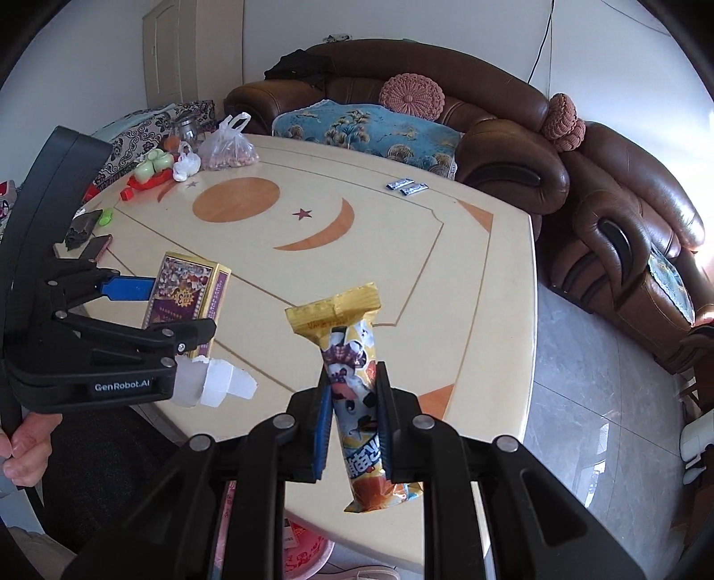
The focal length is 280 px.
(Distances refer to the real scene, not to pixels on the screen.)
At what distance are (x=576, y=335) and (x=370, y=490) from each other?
52.30 inches

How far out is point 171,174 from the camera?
591 mm

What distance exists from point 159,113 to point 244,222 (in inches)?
69.00

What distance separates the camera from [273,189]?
1.822ft

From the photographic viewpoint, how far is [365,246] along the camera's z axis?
450mm

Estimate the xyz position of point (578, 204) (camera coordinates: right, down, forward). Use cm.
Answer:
(92.1, -40.0, 79.0)

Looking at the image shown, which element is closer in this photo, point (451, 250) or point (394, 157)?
point (451, 250)

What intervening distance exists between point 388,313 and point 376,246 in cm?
13.8

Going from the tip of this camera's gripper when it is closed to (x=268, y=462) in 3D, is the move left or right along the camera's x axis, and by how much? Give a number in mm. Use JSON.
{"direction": "left", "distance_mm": 22}

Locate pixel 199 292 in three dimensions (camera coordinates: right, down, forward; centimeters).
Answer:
(-10.2, -0.6, 16.2)

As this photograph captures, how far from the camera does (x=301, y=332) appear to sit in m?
0.110

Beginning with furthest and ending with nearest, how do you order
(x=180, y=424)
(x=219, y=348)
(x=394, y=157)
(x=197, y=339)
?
(x=394, y=157), (x=219, y=348), (x=180, y=424), (x=197, y=339)

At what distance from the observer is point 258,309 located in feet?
1.159

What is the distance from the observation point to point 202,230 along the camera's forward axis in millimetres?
454

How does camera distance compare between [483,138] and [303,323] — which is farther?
[483,138]

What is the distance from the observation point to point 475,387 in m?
0.305

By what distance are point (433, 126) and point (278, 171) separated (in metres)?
0.950

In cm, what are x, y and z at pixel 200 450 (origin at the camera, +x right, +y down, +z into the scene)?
(-4.1, 3.9, 5.6)

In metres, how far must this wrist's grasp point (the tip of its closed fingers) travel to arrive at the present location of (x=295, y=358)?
0.200

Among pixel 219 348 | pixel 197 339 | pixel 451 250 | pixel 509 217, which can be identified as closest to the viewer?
pixel 197 339

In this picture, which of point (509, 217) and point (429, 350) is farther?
point (509, 217)

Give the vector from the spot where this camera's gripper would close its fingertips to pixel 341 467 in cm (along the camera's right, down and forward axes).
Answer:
(-1.3, 13.2, 11.2)

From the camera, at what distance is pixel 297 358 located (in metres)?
0.315

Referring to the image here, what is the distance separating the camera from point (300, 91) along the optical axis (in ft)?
4.130

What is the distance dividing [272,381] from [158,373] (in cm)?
20.9

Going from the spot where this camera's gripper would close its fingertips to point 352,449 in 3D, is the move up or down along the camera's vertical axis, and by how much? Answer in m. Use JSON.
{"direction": "down", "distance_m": 0.022}

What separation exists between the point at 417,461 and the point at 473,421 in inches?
10.42
